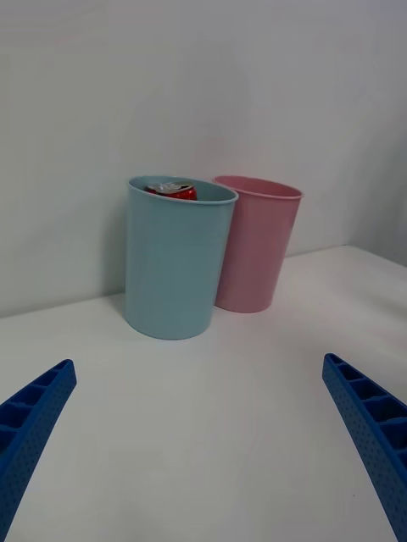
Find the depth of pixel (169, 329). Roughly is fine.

Depth: 0.49 m.

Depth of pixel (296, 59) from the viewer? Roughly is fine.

Around 0.65 m.

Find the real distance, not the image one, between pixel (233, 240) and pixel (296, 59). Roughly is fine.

Around 0.41 m.

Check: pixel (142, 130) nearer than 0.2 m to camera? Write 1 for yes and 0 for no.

0

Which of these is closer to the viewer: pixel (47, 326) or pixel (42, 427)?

Pixel (42, 427).

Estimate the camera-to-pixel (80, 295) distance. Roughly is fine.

0.56 m from the camera.

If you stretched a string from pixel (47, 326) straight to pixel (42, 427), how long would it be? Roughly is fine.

It's about 0.41 m.

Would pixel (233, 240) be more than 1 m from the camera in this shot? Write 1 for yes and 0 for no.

0

